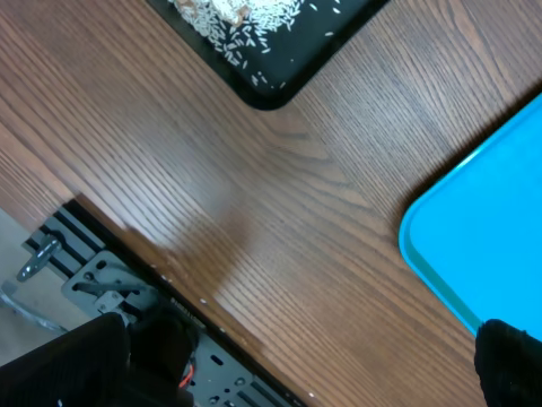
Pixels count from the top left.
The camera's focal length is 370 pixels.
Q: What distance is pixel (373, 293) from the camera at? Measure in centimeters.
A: 37.3
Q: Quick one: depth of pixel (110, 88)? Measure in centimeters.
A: 32.3
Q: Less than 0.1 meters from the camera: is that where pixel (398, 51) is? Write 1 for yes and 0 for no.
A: 0
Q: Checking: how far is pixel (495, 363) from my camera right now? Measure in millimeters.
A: 82
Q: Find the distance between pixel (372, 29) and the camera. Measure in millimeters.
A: 292
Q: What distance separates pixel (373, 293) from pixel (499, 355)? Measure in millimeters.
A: 302
